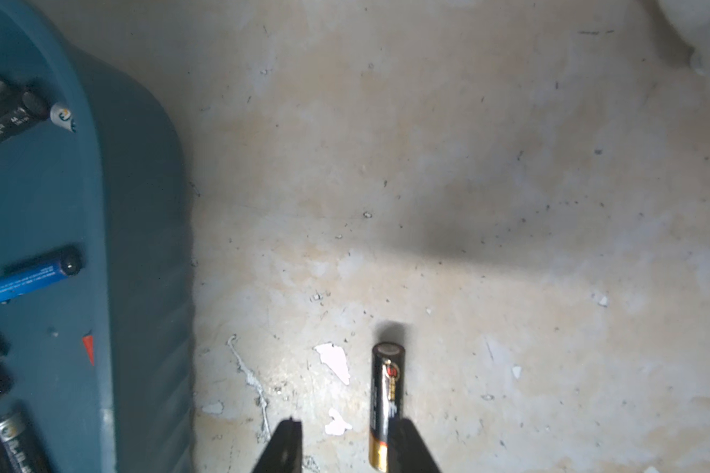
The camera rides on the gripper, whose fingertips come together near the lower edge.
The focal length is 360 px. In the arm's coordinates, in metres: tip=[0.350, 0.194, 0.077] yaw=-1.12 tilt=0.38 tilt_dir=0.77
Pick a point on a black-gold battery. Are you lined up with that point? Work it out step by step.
Black-gold battery: at (387, 352)
Spot straight below the gripper: (356, 344)
Error right in the picture ≈ 0.013 m
Error up in the picture ≈ 0.002 m
Picture right, in the arm's axes = (cos(yaw), sin(yaw)) = (cos(-1.12), sin(-1.12)) = (0.436, -0.900)
Picture up, in the arm's axes = (-sin(yaw), cos(yaw)) = (0.900, 0.436)
Move = error right × picture right + error up × picture up = 0.013 × (0.436, -0.900) + 0.002 × (0.900, 0.436) = (0.007, -0.011) m
New position = tip + move = (0.350, 0.194) + (0.007, -0.011) = (0.357, 0.183) m
Length of the move = √(0.007² + (-0.011)²) = 0.013 m
Lined up (within 0.02 m)? 0.013 < 0.02, so yes
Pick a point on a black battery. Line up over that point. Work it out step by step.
Black battery: at (25, 452)
Spot straight below the gripper: (356, 344)
Error right in the picture ≈ -0.157 m
Error up in the picture ≈ -0.054 m
Picture right, in the arm's axes = (cos(yaw), sin(yaw)) = (cos(-1.12), sin(-1.12)) = (0.436, -0.900)
Picture up, in the arm's axes = (-sin(yaw), cos(yaw)) = (0.900, 0.436)
Move = error right × picture right + error up × picture up = -0.157 × (0.436, -0.900) + (-0.054) × (0.900, 0.436) = (-0.117, 0.118) m
New position = tip + move = (0.350, 0.194) + (-0.117, 0.118) = (0.233, 0.312) m
Length of the move = √((-0.117)² + 0.118²) = 0.166 m
Lined up already (within 0.02 m)? 0.166 ≥ 0.02, so no
